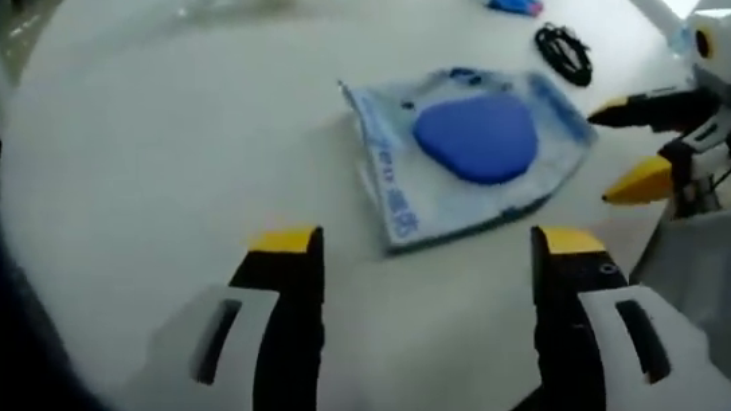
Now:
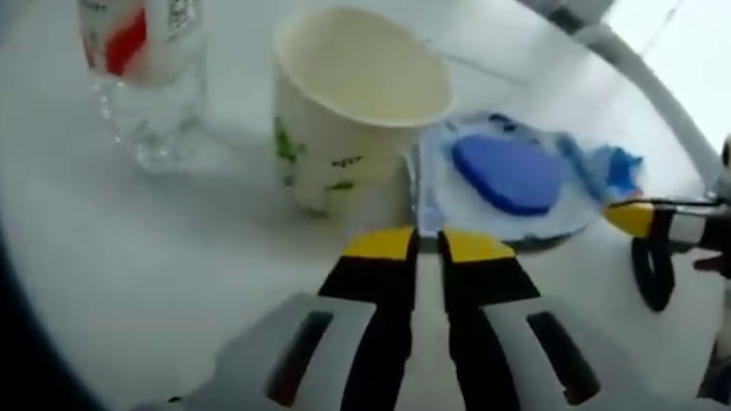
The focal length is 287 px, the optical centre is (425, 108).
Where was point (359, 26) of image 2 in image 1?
out of view
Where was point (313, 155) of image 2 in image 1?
out of view
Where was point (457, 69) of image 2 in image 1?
out of view
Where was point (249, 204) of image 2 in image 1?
[248, 10]
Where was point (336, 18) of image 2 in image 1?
out of view
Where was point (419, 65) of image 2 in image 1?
out of view
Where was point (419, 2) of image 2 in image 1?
out of view
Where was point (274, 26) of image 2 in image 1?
out of view
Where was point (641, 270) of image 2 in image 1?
[542, 48]
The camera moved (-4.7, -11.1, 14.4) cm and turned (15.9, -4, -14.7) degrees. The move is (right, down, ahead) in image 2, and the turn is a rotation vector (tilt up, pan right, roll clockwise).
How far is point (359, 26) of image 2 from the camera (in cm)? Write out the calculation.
In image 1: out of view, so can't triangulate
Depth ≈ 12.2 cm
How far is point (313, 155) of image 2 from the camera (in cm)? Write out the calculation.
In image 1: out of view, so can't triangulate
Depth ≈ 9.4 cm
